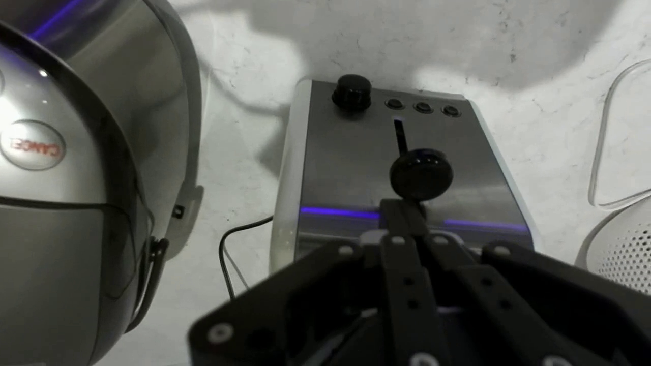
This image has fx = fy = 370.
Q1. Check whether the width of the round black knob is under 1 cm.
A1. nope

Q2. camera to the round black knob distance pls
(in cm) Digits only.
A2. 19.1

